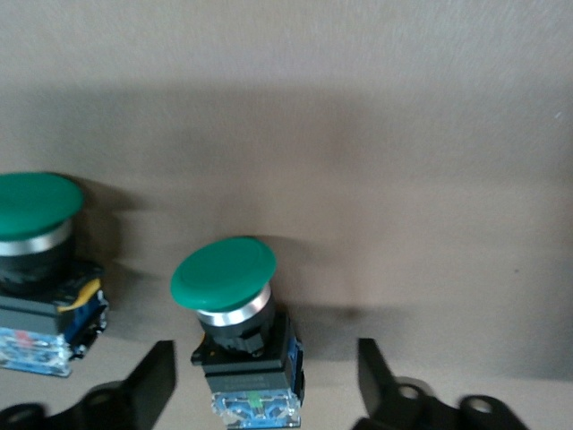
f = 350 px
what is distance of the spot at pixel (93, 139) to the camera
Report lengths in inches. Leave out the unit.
5.0
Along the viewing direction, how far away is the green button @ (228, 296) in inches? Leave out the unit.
4.5
